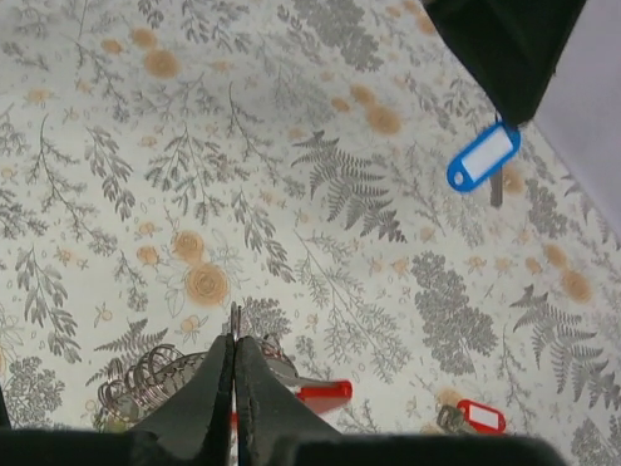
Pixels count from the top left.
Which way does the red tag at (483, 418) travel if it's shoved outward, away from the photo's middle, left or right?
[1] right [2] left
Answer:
[1] right
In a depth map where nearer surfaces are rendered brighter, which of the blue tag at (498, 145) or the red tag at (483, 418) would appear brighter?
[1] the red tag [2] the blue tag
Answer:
[2] the blue tag
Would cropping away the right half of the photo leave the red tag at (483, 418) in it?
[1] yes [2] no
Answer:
[2] no
